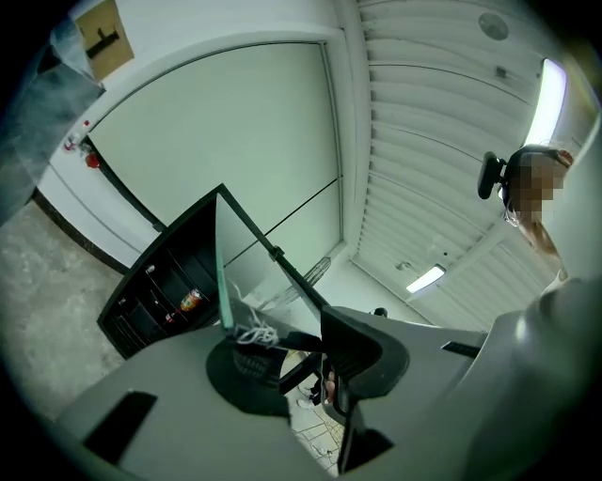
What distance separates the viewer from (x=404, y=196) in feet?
5.552

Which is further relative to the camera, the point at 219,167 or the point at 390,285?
the point at 390,285

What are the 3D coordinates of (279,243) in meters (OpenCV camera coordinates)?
(-0.309, 0.053, 1.919)

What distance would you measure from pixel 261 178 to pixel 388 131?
1539 millimetres

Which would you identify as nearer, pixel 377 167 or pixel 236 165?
pixel 236 165

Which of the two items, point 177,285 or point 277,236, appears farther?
point 277,236

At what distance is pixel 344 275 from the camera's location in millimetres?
3827

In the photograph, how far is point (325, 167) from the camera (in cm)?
170.1

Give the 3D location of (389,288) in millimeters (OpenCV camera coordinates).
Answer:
(2288, 1287, 3266)

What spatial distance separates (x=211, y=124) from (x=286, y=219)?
1.247 meters

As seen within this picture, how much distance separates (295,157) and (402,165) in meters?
1.309

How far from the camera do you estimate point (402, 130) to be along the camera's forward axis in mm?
1122

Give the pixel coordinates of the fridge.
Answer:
(155, 291)

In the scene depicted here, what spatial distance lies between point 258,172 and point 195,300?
3.640 ft

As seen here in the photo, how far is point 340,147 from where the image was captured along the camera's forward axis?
1.631 meters

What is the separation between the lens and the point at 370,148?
5.255 feet

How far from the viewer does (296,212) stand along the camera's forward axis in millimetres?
1812

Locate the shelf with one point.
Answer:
(247, 253)

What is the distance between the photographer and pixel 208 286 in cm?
70.7
